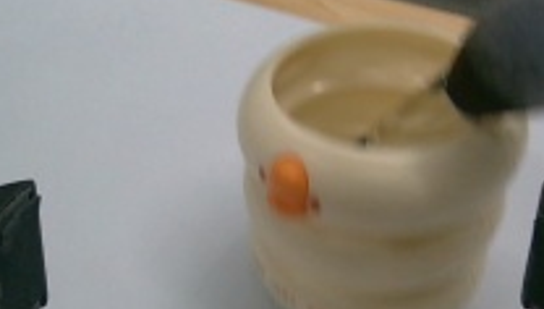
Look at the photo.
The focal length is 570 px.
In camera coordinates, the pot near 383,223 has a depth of 0.187 m.
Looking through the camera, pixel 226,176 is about 0.318 m away.
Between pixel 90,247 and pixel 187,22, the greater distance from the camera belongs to pixel 187,22.
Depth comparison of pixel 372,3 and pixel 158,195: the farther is pixel 372,3.
